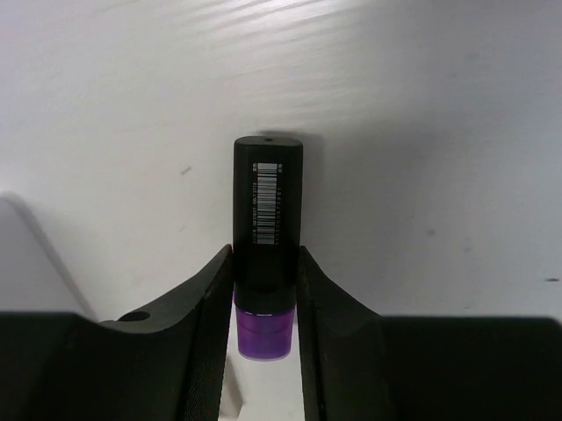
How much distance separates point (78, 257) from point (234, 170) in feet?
0.448

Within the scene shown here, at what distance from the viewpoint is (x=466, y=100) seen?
112mm

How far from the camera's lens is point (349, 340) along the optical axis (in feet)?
0.141

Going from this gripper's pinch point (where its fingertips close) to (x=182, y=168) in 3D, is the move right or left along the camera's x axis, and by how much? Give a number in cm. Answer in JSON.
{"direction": "left", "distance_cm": 3.8}

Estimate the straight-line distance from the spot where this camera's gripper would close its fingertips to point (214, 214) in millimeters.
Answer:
33

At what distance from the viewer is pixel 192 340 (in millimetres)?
74

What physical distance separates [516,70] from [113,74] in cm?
14.5

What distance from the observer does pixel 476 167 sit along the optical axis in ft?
0.401

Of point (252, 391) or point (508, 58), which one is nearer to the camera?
point (508, 58)

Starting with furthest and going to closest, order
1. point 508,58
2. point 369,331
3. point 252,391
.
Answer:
point 252,391 > point 508,58 > point 369,331

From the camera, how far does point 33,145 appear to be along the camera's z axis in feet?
0.547

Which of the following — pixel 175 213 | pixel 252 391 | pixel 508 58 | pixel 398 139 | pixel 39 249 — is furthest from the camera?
pixel 252 391

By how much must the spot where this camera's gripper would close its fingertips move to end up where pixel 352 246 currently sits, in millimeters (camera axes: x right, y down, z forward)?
(38, -3, 3)

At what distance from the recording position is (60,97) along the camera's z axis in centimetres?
14.9

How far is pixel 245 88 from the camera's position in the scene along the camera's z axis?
0.419ft

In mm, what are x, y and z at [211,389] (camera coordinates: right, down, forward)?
(-19, 48, 94)

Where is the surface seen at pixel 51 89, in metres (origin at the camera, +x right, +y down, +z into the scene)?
(-0.100, -0.055, 0.148)

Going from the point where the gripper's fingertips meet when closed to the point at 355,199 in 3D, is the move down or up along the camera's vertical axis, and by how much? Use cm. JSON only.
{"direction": "up", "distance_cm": 2.3}

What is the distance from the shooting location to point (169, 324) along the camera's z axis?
6.7cm

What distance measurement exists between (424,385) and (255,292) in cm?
11.2

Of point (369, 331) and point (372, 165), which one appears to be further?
point (372, 165)

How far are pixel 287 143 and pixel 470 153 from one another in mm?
65

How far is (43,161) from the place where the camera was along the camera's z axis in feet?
0.561

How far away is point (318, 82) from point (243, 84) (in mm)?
28

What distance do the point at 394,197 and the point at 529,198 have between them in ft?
0.154

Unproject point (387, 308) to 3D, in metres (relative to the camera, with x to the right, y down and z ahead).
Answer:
(0.052, 0.045, 0.166)

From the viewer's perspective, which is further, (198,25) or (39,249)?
(39,249)
